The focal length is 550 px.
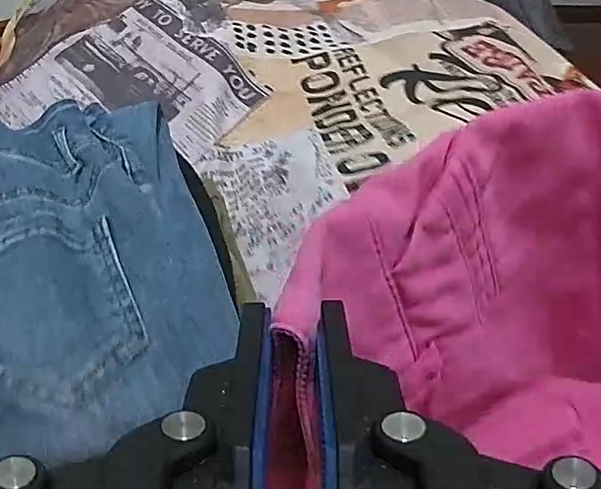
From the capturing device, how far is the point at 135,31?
0.563 meters

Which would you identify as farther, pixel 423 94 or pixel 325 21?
pixel 325 21

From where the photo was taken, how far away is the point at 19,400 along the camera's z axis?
26.6cm

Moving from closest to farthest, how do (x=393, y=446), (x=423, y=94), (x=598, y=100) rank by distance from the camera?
(x=393, y=446)
(x=598, y=100)
(x=423, y=94)

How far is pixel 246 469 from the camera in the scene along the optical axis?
0.246ft

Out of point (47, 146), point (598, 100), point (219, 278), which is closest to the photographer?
point (598, 100)

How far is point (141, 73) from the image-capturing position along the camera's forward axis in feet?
1.776

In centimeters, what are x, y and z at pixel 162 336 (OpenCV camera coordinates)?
(-7.5, 5.1, 29.5)

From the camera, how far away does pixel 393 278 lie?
0.139 meters

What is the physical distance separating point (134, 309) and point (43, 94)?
13.19 inches

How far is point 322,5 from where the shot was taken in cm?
62.8

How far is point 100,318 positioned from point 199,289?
0.060 metres

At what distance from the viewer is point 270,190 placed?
465mm

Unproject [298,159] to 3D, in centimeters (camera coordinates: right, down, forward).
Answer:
(-0.1, -7.3, 47.0)

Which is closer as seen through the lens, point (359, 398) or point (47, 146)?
point (359, 398)

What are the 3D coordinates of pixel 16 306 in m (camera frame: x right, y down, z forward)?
(-0.166, 0.040, 0.292)

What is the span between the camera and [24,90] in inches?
20.58

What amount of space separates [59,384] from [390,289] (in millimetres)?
213

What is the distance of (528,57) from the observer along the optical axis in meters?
0.558

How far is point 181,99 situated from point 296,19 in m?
0.185

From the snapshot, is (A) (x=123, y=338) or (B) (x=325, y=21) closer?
(A) (x=123, y=338)

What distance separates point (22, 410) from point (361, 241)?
9.09 inches

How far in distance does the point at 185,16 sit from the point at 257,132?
178 millimetres
